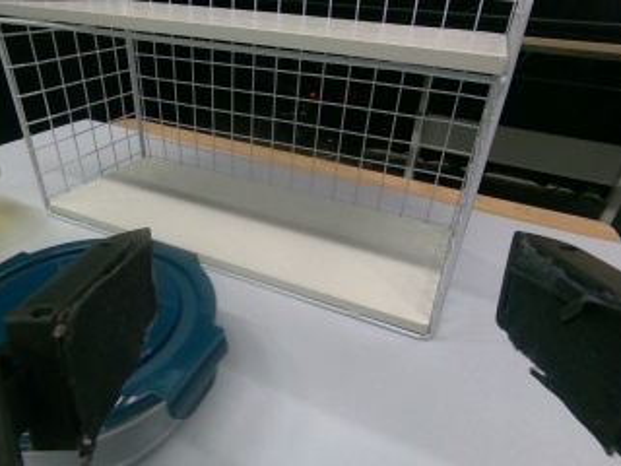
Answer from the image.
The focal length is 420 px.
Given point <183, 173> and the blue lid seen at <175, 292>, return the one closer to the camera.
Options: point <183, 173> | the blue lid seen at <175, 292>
the blue lid seen at <175, 292>
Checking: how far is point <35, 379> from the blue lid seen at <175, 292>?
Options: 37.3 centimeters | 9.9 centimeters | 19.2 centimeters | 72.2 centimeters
19.2 centimeters
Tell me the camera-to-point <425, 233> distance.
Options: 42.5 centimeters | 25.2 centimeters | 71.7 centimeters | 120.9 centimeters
42.5 centimeters
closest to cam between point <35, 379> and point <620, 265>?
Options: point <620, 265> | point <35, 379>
point <35, 379>
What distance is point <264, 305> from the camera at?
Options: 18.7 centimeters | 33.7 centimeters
33.7 centimeters
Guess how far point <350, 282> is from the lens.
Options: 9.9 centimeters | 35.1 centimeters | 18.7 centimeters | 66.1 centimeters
35.1 centimeters
